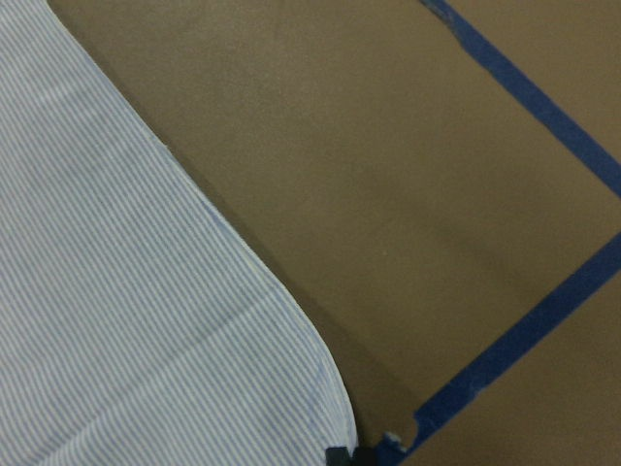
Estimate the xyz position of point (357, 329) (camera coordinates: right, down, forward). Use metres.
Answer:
(0.018, 0.038, 0.173)

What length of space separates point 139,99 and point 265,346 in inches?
4.85

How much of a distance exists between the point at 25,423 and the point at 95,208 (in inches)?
3.50

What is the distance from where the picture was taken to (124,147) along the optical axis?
197mm

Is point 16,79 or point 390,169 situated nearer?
point 390,169

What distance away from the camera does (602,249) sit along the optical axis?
0.170 m

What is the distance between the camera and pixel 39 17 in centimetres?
21.5

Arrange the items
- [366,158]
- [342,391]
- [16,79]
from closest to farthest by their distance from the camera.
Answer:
[342,391], [366,158], [16,79]

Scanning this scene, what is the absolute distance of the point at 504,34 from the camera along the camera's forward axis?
0.191m

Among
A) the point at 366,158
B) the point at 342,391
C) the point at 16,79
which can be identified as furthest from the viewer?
the point at 16,79

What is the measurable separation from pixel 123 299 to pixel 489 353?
14.4 cm

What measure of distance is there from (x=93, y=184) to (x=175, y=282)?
2.31 inches

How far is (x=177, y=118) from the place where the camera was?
7.81 inches

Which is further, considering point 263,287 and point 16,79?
point 16,79

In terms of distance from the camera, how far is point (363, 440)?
165 millimetres

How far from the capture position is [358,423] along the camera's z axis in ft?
0.544

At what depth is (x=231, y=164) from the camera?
19.2 centimetres

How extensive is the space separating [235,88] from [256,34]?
0.028 m

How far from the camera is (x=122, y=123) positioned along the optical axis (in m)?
0.199

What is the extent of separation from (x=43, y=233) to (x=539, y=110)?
0.214 m

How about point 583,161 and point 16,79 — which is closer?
point 583,161

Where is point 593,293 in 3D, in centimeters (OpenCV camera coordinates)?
(10.5, 2.3, 16.7)

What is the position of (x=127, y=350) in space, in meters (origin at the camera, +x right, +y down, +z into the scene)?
(-0.073, 0.047, 0.177)
